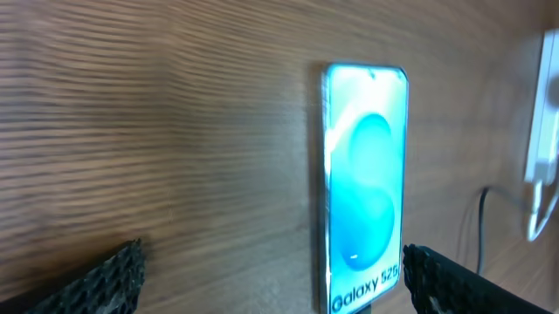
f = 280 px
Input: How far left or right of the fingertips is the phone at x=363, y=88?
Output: right by 1.8 in
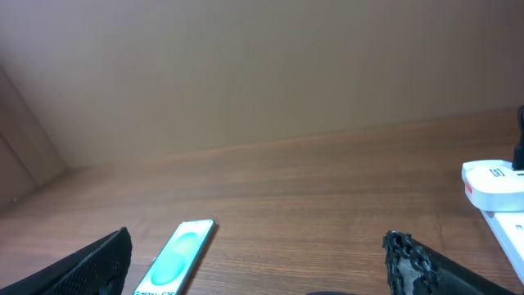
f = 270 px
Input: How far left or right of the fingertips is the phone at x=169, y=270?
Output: left by 4.8 in
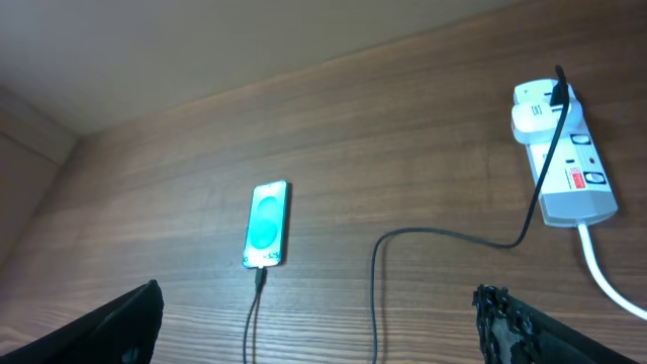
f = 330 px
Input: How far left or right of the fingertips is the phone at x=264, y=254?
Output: left by 3.4 in
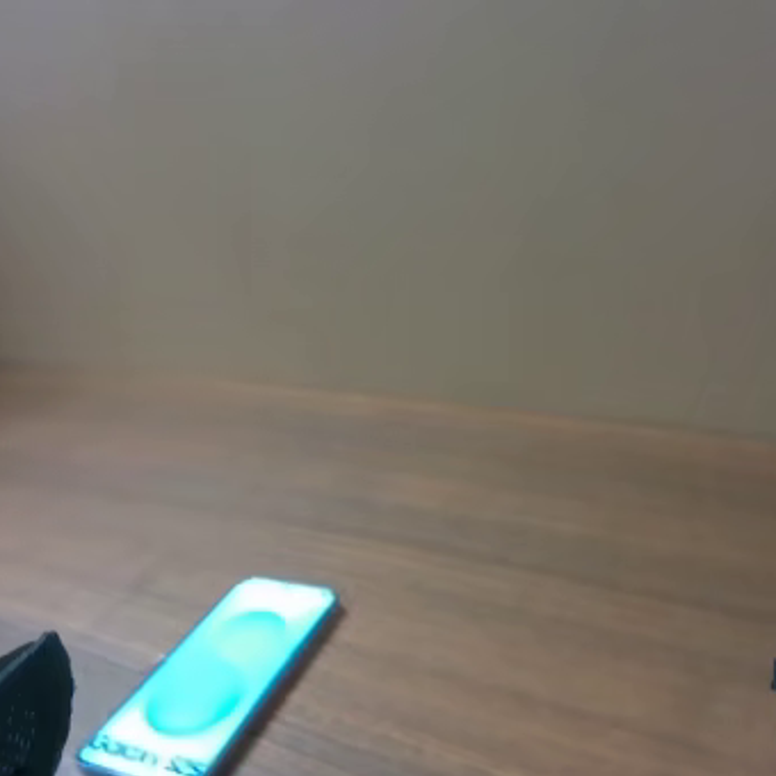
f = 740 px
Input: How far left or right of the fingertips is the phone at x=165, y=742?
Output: left by 4.9 in
